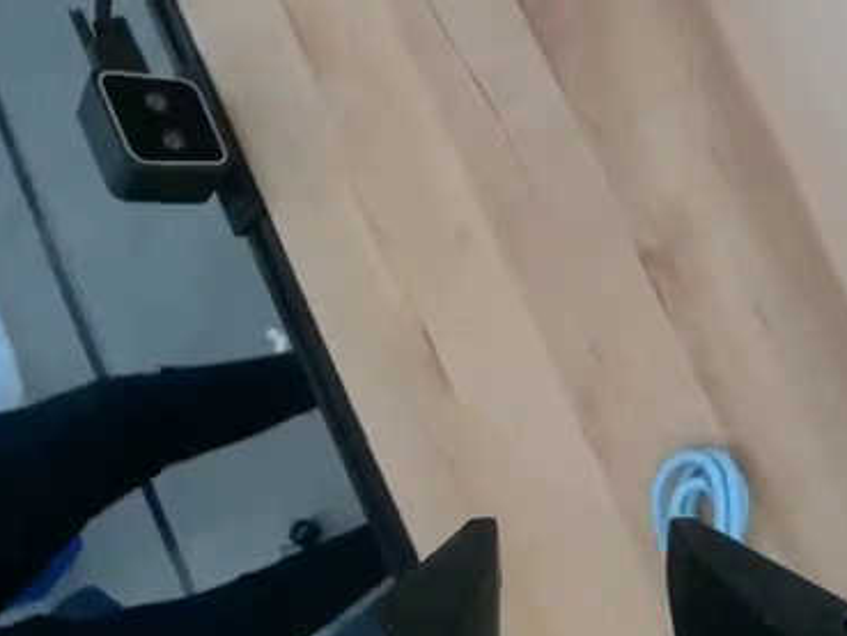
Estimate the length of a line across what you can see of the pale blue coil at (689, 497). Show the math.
Physical size ~ 3.3 cm
Endpoints: (650, 502), (746, 491)
Size in pixels = sqrt((746 - 650)**2 + (502 - 491)**2) = 97 px
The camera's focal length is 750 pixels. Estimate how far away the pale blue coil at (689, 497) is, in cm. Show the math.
Distance from the camera = focal length * physical size / size in pixels = 750 * 3.3 / 97 = 25.5 cm
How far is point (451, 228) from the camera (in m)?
0.277
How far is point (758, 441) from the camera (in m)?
0.227
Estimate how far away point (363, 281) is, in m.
0.307
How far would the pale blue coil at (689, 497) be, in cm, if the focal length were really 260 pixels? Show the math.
Distance from the camera = focal length * physical size / size in pixels = 260 * 3.3 / 97 = 8.8 cm
